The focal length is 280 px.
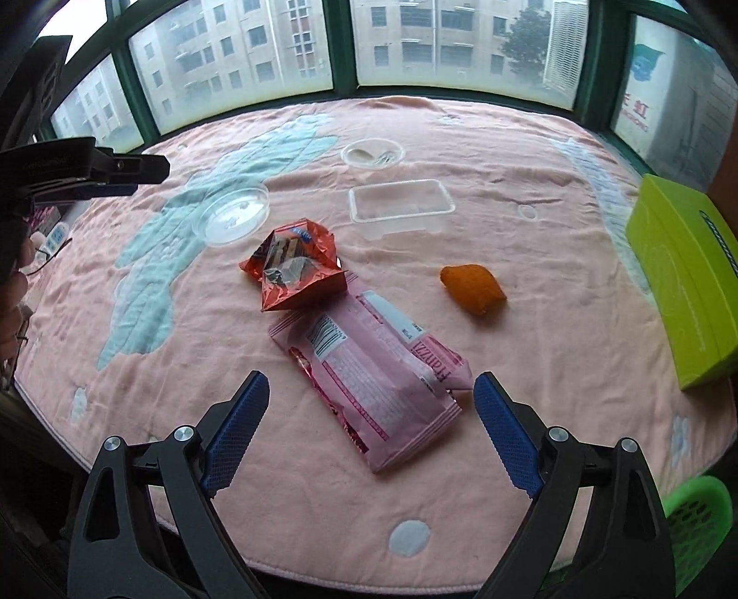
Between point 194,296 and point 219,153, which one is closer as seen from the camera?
point 194,296

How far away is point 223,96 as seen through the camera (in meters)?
0.525

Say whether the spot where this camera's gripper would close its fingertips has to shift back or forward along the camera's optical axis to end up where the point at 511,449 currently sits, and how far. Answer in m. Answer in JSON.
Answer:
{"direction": "back", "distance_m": 0.055}

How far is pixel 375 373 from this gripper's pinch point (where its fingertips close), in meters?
0.023

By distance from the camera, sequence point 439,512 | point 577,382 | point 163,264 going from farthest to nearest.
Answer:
point 163,264
point 577,382
point 439,512

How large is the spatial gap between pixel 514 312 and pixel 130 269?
1.366 feet

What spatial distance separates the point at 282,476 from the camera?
137 mm

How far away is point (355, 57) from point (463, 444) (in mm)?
700

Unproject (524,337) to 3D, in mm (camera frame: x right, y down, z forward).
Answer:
(107, 28, 177)

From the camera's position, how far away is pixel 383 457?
13.1cm

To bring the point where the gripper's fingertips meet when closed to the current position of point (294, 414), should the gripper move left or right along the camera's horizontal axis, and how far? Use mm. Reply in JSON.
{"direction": "left", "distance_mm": 48}

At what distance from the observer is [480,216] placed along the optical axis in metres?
0.254

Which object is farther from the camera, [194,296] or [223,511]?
[194,296]

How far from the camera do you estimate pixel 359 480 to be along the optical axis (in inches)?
5.32

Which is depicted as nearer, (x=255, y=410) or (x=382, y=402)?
(x=255, y=410)

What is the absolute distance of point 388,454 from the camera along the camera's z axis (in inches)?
5.18

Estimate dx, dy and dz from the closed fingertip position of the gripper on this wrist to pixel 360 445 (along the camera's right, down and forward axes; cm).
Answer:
(-0.7, 4.1, 0.6)

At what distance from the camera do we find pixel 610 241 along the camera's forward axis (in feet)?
0.745

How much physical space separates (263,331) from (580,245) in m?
0.300

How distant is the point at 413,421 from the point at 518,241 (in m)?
0.188

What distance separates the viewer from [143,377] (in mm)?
176

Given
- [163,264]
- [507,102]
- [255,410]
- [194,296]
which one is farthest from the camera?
[507,102]

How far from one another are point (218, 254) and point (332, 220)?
12.0cm

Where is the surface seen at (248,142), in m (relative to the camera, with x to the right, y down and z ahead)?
(-0.221, -0.281, 0.423)

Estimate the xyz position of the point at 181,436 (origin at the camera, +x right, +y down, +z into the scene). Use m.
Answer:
(-0.057, 0.042, 0.064)

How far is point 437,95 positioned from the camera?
50.3cm

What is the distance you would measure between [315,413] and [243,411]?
0.081 m
